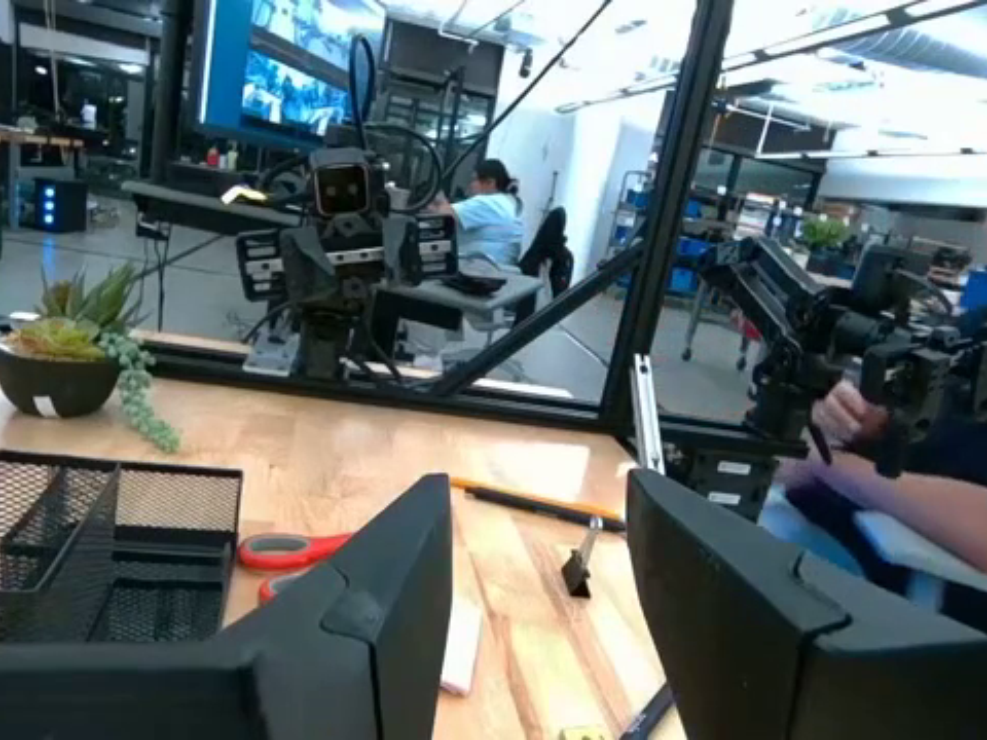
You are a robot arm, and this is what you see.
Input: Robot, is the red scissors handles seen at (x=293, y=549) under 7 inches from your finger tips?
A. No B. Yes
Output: A
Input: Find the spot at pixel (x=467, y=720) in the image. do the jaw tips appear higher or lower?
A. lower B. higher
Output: B
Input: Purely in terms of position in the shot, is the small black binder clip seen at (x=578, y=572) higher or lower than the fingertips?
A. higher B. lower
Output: B
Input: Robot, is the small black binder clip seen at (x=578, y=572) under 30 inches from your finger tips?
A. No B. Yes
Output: B
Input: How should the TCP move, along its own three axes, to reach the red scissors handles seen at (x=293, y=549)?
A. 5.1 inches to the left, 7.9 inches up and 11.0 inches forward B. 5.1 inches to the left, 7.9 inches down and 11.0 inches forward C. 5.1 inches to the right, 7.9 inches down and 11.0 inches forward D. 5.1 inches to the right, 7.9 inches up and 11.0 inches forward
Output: B
